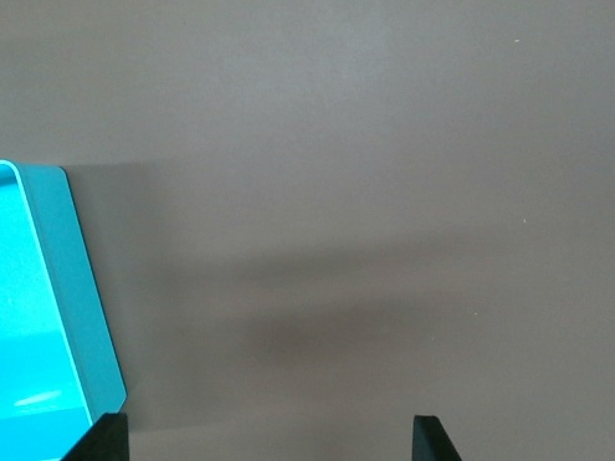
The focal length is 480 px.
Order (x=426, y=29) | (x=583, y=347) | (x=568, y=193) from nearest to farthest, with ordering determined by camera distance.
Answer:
(x=426, y=29)
(x=568, y=193)
(x=583, y=347)

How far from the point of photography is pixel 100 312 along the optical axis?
51.4 cm

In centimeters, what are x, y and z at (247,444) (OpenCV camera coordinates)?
(-7.1, 25.3, 56.1)

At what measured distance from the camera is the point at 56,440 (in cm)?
49.3

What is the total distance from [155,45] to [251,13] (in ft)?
0.32

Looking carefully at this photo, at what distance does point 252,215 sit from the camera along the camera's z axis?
19.79 inches

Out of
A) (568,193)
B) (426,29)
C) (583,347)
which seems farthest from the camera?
(583,347)

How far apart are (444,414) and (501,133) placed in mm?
316

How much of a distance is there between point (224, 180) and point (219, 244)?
0.07 metres

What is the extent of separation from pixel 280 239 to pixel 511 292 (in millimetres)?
253

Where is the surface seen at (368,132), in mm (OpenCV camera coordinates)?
(60, -97, 481)

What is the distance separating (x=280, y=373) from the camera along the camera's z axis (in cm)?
54.1

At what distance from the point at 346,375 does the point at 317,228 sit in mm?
173

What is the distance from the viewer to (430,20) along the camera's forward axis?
0.46m

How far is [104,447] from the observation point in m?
0.13

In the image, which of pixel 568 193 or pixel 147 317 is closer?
pixel 568 193

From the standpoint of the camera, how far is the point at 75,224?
0.49 meters

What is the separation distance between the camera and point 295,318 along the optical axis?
526mm

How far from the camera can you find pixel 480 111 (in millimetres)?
474

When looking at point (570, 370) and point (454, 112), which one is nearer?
point (454, 112)

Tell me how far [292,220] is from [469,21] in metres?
0.26

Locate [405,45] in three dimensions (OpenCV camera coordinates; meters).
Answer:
(0.094, -0.176, 0.463)
